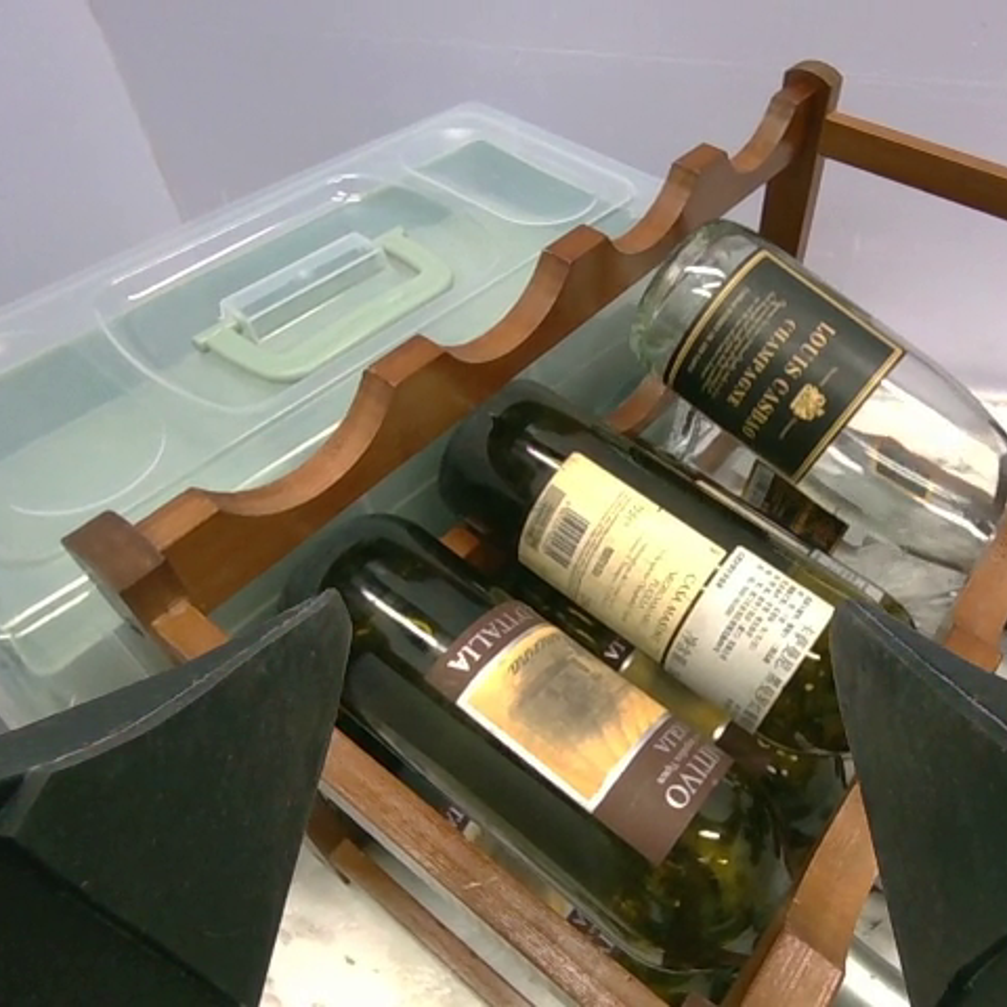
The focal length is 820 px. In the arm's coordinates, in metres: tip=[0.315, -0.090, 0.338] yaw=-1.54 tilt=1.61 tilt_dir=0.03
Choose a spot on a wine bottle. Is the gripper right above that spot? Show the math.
Wine bottle: at (854, 418)
Where the gripper would land: (580, 896)
Offset right in the image ≈ 0.107 m
Offset up in the image ≈ 0.170 m
Image right, in the arm's axes = (cos(yaw), sin(yaw)) = (cos(-1.54), sin(-1.54)) = (0.031, -1.000)
Image up, in the arm's axes = (-sin(yaw), cos(yaw)) = (1.000, 0.031)
Move = offset right × image right + offset up × image up = 0.107 × (0.031, -1.000) + 0.170 × (1.000, 0.031) = (0.173, -0.102) m
Goal = tip + move = (0.315, -0.090) + (0.173, -0.102) = (0.488, -0.192) m
Distance to move = √(0.173² + (-0.102)²) = 0.201 m
Lined up (within 0.02 m)? 0.201 ≥ 0.02, so no
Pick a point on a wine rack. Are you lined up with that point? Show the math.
Wine rack: at (173, 565)
Where the gripper would land: (580, 896)
Offset right in the image ≈ -0.121 m
Offset up in the image ≈ 0.062 m
Image right, in the arm's axes = (cos(yaw), sin(yaw)) = (cos(-1.54), sin(-1.54)) = (0.031, -1.000)
Image up, in the arm's axes = (-sin(yaw), cos(yaw)) = (1.000, 0.031)
Move = offset right × image right + offset up × image up = -0.121 × (0.031, -1.000) + 0.062 × (1.000, 0.031) = (0.058, 0.123) m
Goal = tip + move = (0.315, -0.090) + (0.058, 0.123) = (0.373, 0.033) m
Distance to move = √(0.058² + 0.123²) = 0.136 m
Lined up (within 0.02 m)? 0.136 ≥ 0.02, so no
